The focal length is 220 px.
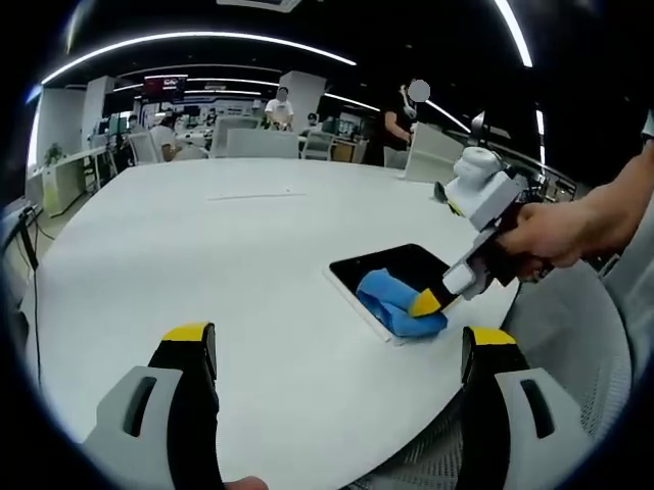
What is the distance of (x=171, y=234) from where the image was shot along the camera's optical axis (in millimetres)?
343

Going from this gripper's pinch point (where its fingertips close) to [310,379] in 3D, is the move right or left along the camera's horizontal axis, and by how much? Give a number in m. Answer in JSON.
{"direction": "left", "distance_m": 0.021}

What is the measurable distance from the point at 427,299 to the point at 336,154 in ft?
13.676

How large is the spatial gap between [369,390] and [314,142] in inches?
142.76

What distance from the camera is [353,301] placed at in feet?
0.926

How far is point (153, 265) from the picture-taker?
256 millimetres

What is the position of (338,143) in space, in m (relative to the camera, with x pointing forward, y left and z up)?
(3.904, -0.070, 1.990)

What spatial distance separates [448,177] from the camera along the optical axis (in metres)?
1.463

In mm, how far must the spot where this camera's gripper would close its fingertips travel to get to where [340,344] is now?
112

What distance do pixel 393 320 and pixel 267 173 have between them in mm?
777

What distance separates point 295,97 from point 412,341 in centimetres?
534.4

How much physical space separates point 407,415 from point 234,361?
0.175 metres

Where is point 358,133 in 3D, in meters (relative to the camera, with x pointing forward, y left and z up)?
(4.685, -0.551, 2.688)

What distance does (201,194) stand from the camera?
0.543 metres

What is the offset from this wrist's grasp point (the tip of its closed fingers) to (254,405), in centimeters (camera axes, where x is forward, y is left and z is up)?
(1.6, 6.7, -8.9)

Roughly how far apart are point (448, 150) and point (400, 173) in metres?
0.414

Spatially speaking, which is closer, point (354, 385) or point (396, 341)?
point (354, 385)

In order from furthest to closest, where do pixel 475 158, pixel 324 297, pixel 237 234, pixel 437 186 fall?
pixel 437 186, pixel 237 234, pixel 324 297, pixel 475 158

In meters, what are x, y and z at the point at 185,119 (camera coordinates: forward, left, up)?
(3.773, 3.765, 3.154)

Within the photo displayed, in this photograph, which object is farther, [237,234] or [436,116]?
[436,116]

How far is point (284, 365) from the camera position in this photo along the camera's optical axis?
7.27 inches

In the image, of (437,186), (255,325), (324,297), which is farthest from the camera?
(437,186)

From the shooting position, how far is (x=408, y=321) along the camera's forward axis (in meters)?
0.233

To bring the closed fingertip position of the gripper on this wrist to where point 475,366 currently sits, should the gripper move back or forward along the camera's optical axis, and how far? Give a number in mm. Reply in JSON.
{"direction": "back", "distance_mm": 58}

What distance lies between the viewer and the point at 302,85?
156.83 inches

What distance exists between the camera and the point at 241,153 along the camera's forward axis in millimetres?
1026

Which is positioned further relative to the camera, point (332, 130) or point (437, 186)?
point (332, 130)
